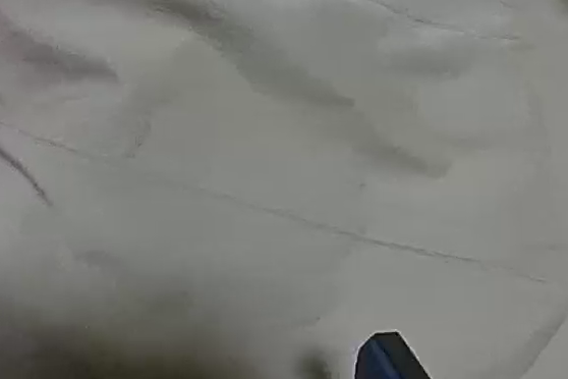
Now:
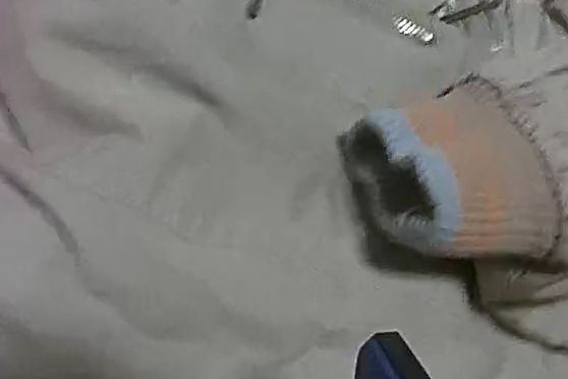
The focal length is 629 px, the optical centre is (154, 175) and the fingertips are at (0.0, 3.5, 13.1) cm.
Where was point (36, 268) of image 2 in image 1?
[18, 236]
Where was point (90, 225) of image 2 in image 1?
[71, 183]
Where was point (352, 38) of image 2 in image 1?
out of view
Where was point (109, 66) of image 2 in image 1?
[85, 4]
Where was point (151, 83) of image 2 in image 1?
[134, 16]
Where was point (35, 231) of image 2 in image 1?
[14, 196]
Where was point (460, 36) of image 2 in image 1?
out of view
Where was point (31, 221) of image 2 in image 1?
[10, 185]
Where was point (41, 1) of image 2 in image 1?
out of view
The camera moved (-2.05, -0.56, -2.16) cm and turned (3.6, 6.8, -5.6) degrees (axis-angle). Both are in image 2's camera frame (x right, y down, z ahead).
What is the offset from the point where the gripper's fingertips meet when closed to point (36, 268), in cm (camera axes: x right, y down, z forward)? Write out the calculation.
Match in image 1: (18, 236)
Lens distortion: small
Corrected for the turn = (18, 236) rotated by (-3.6, -6.8, 5.6) degrees = (-71, 261)
Shift in x = -71 - 36 = -107 px
Pixels from centre = -71 - 154 = -225 px
Depth = (focal length × move right - pixels from centre × move ahead) / shift = (629 × (-2.05) - (-225) × (-2.16)) / (-107) = (-1289.45 - 486) / (-107) = -1775.45 / (-107) = 16.6 cm
Right of the camera = (x - centre x) × depth / focal length = (36 - 154) × 16.6 / 629 = -3.1 cm
Down from the camera = (y - centre y) × depth / focal length = (268 - 175) × 16.6 / 629 = 2.5 cm
Offset = (right, down, depth) - fingertips = (-3.1, 2.5, 16.6) - (0.0, 3.5, 13.1) = (-3.1, -1.0, 3.5) cm
Between the fingers? no
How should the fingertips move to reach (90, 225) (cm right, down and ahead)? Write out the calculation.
Match in image 1: (71, 183)
Lens distortion: small
Corrected for the turn = (71, 183) rotated by (-3.6, -6.8, 5.6) degrees = (-9, 211)
Shift in x = -9 - 90 = -99 px
Pixels from centre = -9 - 154 = -163 px
Depth = (focal length × move right - pixels from centre × move ahead) / shift = (629 × (-2.05) - (-163) × (-2.16)) / (-99) = (-1289.45 - 352.08) / (-99) = -1641.53 / (-99) = 16.6 cm
Right of the camera = (x - centre x) × depth / focal length = (90 - 154) × 16.6 / 629 = -1.7 cm
Down from the camera = (y - centre y) × depth / focal length = (225 - 175) × 16.6 / 629 = 1.3 cm
Offset = (right, down, depth) - fingertips = (-1.7, 1.3, 16.6) - (0.0, 3.5, 13.1) = (-1.7, -2.2, 3.5) cm
Between the fingers? no
